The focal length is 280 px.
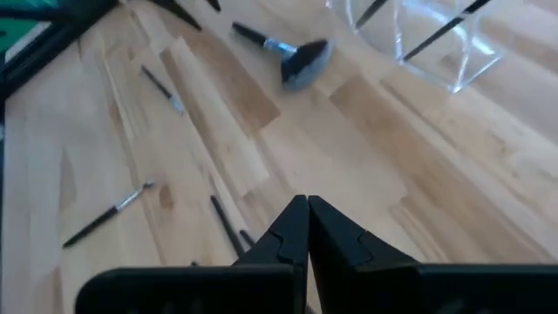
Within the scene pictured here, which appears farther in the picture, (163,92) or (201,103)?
(163,92)

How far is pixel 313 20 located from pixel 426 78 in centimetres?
14.8

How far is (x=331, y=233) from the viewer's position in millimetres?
74

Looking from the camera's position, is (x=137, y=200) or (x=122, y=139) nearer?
(x=137, y=200)

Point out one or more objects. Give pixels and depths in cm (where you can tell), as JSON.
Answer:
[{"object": "fan brush", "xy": [288, 56], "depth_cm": 30.7}, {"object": "clear holder", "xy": [432, 39]}]

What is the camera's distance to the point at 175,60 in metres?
0.391

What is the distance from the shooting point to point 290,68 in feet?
0.966

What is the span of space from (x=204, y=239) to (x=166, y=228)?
0.166 feet

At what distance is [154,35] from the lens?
17.21 inches

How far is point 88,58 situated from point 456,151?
0.570 meters

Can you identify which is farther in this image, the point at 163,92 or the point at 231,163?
the point at 163,92

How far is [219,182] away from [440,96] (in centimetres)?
21.7

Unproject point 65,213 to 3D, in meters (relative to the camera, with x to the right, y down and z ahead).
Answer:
(-0.276, 0.071, 0.354)

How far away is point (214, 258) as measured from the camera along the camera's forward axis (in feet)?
0.839

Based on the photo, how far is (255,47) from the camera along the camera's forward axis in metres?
0.342

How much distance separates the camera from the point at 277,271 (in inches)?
1.37

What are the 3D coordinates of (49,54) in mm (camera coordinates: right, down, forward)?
(-445, -194, 531)

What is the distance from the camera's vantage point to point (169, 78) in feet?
1.249
